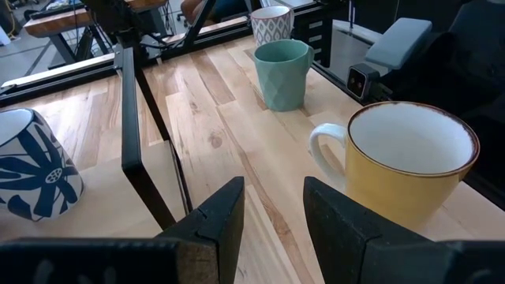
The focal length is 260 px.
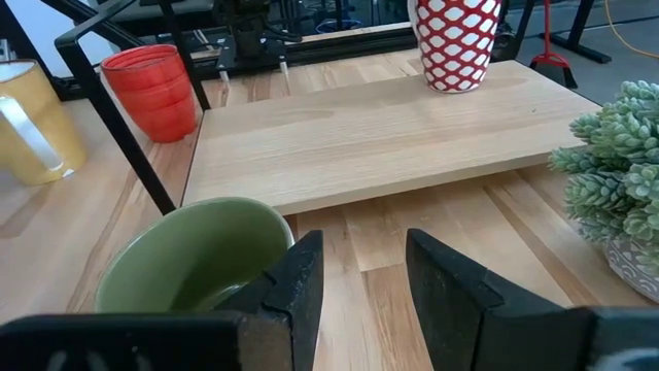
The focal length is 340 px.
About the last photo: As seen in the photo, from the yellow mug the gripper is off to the right.
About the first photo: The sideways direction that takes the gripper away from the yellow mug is left.
